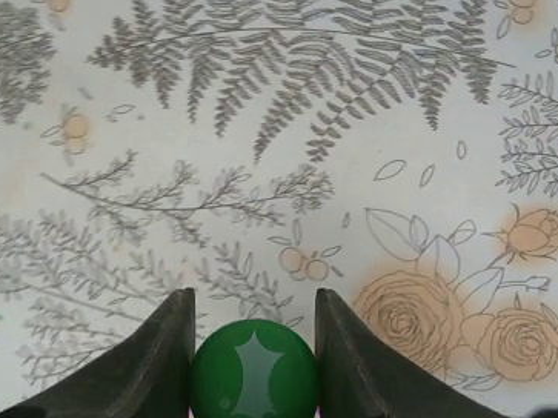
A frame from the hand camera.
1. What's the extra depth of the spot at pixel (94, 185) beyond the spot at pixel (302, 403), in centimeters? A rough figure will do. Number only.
12
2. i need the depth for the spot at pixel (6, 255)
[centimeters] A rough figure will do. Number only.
25
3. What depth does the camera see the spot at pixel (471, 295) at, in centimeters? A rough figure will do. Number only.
22
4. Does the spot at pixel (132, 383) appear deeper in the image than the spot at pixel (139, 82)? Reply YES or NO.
NO.
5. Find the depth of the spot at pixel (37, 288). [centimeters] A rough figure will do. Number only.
25
